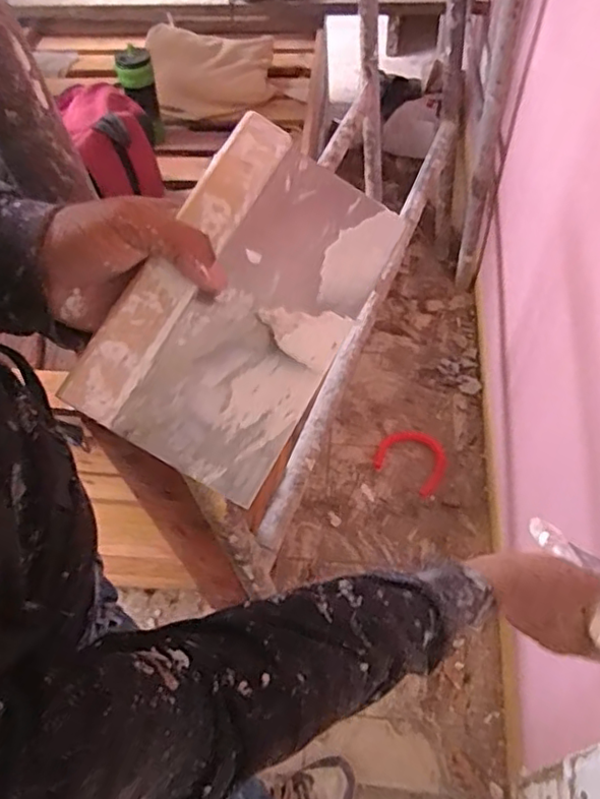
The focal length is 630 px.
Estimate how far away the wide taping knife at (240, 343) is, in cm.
35.6
